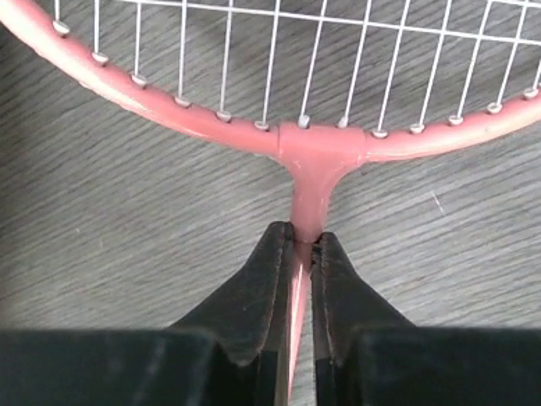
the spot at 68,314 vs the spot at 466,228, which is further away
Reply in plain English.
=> Of the pair the spot at 68,314 and the spot at 466,228, the one farther out is the spot at 68,314.
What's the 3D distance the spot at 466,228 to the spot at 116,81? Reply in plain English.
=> The estimated distance from the spot at 116,81 to the spot at 466,228 is 11.2 cm.
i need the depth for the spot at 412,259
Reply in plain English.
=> The camera sees the spot at 412,259 at a depth of 17.6 cm.
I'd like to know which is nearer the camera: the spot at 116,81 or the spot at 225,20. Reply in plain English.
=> When the spot at 116,81 and the spot at 225,20 are compared by distance to the camera, the closer is the spot at 116,81.
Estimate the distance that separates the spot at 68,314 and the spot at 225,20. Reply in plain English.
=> The spot at 225,20 lies at a distance from the spot at 68,314 of about 13.4 cm.
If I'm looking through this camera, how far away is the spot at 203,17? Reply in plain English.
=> The distance between the camera and the spot at 203,17 comes out to 15.3 cm.
